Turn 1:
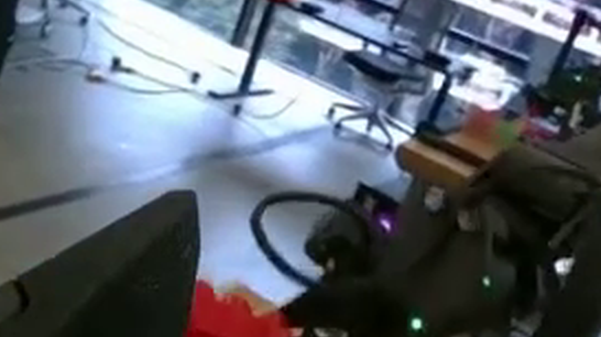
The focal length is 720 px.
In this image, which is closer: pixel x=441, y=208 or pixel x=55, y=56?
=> The nearer to the camera, of pixel x=441, y=208 and pixel x=55, y=56, is pixel x=441, y=208.
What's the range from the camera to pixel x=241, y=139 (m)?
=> The scene depth at pixel x=241, y=139 is 4.24 m.
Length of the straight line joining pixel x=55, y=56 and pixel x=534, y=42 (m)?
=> A straight line from pixel x=55, y=56 to pixel x=534, y=42 would be 3.04 m long.
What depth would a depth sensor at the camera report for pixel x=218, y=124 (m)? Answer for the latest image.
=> Looking through the camera, pixel x=218, y=124 is about 4.37 m away.
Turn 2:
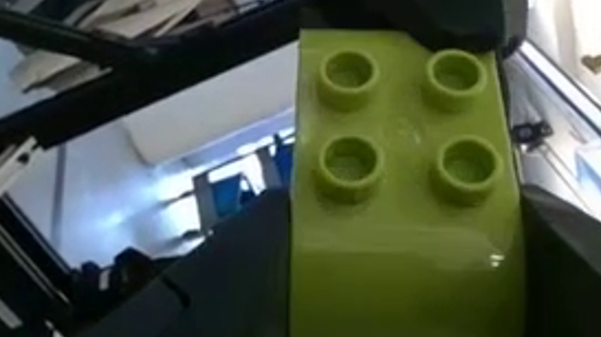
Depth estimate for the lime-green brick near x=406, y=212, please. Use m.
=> The lime-green brick near x=406, y=212 has a depth from the camera of 0.09 m.
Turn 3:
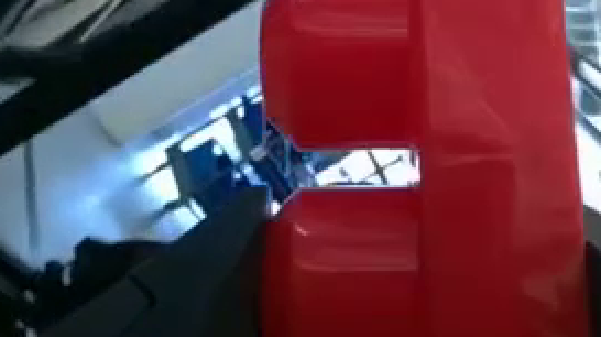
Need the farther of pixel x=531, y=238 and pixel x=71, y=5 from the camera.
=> Of pixel x=531, y=238 and pixel x=71, y=5, the one with the larger depth is pixel x=71, y=5.
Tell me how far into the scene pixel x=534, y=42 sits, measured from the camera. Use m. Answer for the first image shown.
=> Pixel x=534, y=42 has a depth from the camera of 4.53 m.
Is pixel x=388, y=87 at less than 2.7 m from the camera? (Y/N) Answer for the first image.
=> N.
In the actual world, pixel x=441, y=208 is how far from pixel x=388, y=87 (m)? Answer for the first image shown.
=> Measured point to point, pixel x=441, y=208 and pixel x=388, y=87 are 4.49 m apart.
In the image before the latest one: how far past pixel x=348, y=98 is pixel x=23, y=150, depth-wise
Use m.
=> The front-to-back separation from pixel x=348, y=98 back to pixel x=23, y=150 is 0.54 m.
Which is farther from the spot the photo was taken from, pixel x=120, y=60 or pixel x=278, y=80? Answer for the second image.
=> Between pixel x=120, y=60 and pixel x=278, y=80, the greater distance from the camera belongs to pixel x=278, y=80.
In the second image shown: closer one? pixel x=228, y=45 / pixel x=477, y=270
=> Out of pixel x=228, y=45 and pixel x=477, y=270, closest to the camera is pixel x=477, y=270.
